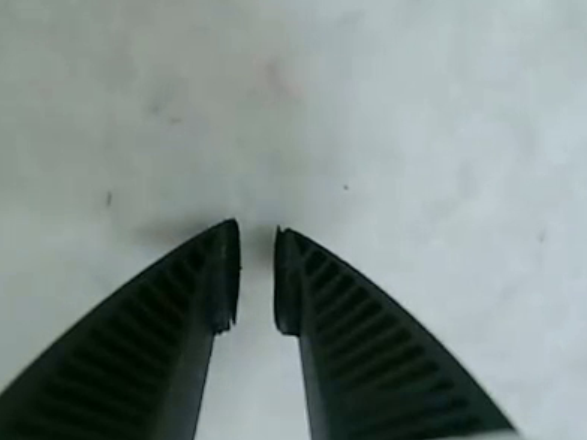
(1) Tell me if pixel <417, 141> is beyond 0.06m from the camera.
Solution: Yes
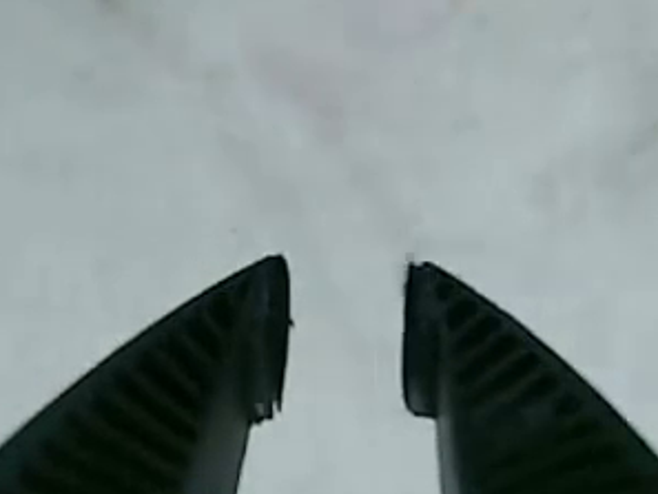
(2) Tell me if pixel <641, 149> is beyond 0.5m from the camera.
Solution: No
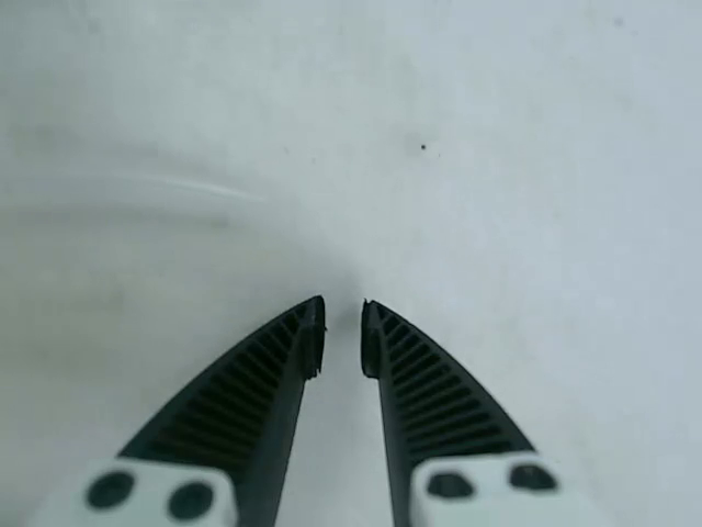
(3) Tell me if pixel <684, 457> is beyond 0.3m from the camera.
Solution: No
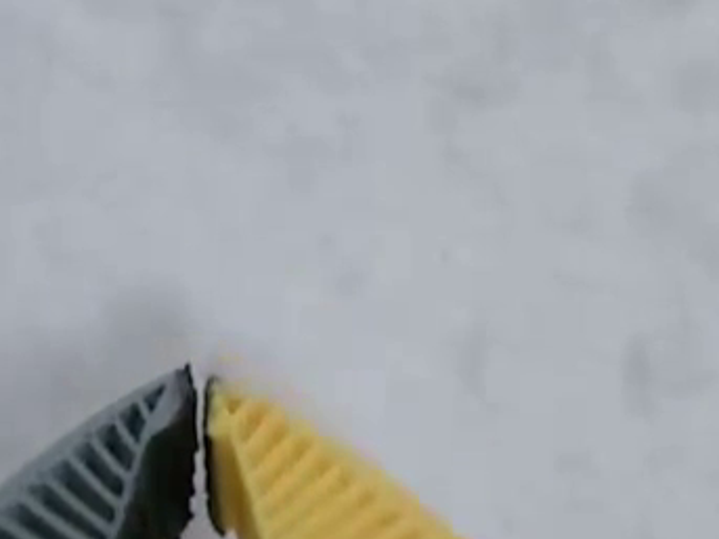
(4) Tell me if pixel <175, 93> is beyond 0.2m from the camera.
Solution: No
